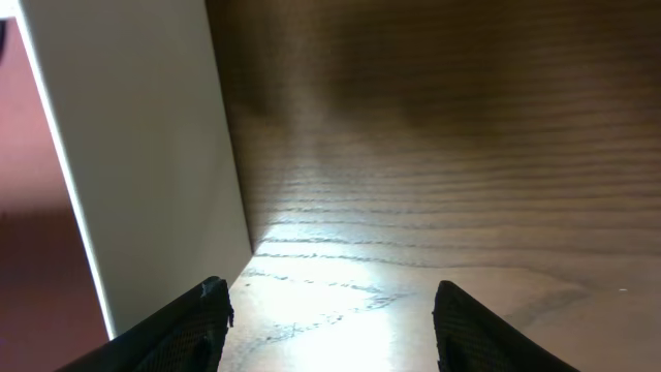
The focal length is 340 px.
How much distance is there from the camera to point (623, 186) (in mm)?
148

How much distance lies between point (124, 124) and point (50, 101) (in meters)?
0.021

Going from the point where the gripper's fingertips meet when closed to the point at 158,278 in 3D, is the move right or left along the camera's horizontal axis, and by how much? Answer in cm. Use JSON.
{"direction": "left", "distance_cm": 5.1}

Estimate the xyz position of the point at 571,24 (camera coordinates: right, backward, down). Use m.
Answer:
(0.100, -0.136, -0.066)

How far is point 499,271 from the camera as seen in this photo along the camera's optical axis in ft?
0.530

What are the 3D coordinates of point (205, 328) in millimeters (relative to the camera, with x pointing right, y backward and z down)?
(-30, -81, 35)

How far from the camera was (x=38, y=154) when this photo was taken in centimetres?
17.1

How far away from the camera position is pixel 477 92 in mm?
145

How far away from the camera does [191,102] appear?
0.423ft

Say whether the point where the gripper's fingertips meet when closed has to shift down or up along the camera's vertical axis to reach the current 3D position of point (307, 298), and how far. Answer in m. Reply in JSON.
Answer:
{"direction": "down", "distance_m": 0.024}

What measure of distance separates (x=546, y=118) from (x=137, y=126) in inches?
6.27

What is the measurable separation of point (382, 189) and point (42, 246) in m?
0.187

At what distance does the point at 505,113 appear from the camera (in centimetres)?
14.6

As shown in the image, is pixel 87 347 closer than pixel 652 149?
No

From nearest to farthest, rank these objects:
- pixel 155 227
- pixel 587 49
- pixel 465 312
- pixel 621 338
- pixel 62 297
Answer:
1. pixel 465 312
2. pixel 155 227
3. pixel 587 49
4. pixel 621 338
5. pixel 62 297

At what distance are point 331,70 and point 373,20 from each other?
2.8 cm

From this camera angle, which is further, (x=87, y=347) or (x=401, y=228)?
(x=87, y=347)

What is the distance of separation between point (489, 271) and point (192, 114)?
15.2cm

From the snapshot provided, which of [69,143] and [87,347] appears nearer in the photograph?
[69,143]

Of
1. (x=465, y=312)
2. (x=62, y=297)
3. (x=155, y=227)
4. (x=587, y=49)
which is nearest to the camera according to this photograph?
(x=465, y=312)

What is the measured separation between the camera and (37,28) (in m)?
0.072

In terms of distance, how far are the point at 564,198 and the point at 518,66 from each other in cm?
6.3

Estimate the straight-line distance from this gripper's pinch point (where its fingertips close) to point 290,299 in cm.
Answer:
8.7

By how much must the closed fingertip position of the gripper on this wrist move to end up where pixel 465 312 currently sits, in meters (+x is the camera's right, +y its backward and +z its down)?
(0.031, 0.020, -0.006)

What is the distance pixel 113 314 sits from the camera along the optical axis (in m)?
0.084

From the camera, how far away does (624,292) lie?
0.519 feet

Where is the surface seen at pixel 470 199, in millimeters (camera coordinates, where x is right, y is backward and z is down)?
(67, -156, 7)
